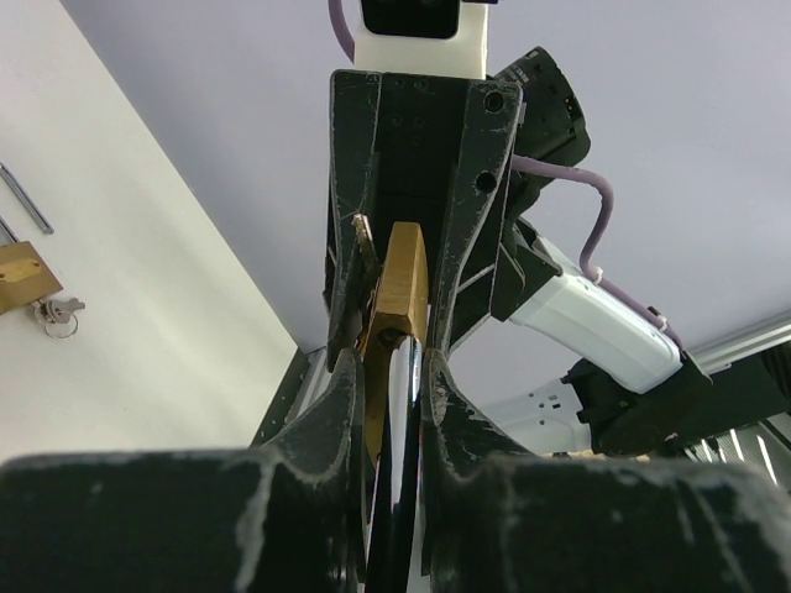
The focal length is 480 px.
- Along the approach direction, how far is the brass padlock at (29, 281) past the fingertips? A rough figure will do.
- 16 centimeters ahead.
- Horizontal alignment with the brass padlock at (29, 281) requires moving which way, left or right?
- Hmm, left.
